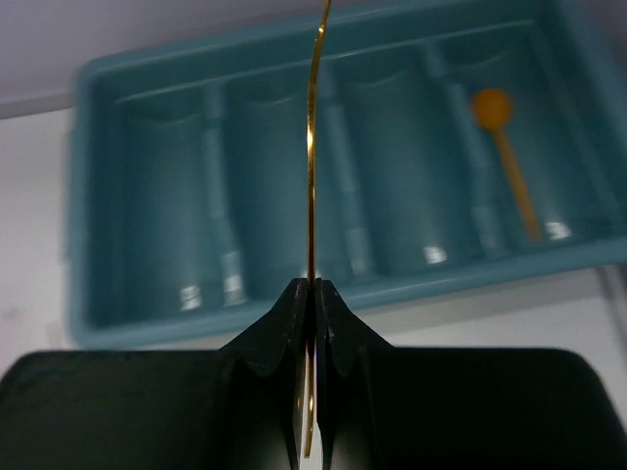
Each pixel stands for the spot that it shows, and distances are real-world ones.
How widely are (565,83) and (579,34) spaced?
43 millimetres

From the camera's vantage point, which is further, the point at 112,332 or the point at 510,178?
the point at 510,178

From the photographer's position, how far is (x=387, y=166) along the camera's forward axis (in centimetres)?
42.2

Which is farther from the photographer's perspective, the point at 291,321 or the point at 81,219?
the point at 81,219

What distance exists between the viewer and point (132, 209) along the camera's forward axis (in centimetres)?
40.0

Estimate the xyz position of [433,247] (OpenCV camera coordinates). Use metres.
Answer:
(0.126, 0.014, 0.392)

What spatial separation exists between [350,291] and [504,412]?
0.279 metres

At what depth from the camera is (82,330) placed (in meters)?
0.311

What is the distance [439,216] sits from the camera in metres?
0.396

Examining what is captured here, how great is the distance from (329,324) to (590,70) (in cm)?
40.1

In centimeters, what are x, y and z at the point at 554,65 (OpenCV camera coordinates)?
(25.1, -17.4, 39.3)

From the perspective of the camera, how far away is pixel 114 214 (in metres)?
0.375

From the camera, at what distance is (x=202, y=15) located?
0.425 m

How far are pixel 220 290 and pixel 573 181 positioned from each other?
362 mm

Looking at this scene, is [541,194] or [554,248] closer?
[554,248]

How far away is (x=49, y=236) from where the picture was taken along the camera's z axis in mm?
440

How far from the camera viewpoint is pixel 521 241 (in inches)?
14.46

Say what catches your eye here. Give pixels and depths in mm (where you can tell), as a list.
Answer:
- teal tray [127, 327]: 311 mm
- orange spoon [510, 157]: 404 mm
- thin gold spoon [313, 147]
